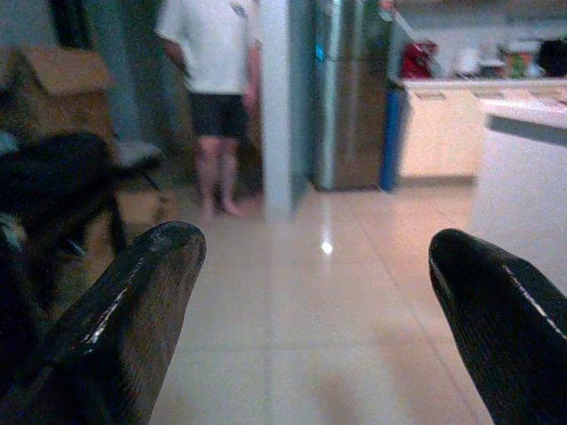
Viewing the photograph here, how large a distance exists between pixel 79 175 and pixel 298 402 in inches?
33.07

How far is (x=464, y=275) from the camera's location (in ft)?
0.275

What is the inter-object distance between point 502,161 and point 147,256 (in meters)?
1.055

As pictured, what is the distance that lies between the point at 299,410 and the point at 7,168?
0.931m

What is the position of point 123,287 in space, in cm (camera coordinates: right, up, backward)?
(-2.9, -1.4, -6.5)

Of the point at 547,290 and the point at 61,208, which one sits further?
the point at 61,208

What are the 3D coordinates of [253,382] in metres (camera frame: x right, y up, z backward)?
(-0.092, -0.470, -0.996)

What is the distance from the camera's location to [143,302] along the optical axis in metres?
0.068

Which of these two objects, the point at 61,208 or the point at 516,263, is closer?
the point at 516,263

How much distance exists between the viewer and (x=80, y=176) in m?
0.981

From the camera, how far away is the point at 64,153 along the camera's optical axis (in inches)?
37.27

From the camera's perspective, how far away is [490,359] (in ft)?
0.244

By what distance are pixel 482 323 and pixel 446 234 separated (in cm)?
2.9

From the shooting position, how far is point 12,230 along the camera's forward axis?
0.805m

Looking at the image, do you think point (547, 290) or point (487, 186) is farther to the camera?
point (487, 186)

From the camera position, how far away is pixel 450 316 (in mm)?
91

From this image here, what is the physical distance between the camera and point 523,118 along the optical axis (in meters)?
0.868

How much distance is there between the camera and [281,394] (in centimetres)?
95.8

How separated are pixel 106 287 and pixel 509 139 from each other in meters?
1.055

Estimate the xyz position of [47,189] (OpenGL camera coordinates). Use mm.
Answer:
(-598, 56, -896)

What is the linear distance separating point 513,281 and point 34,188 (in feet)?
3.448
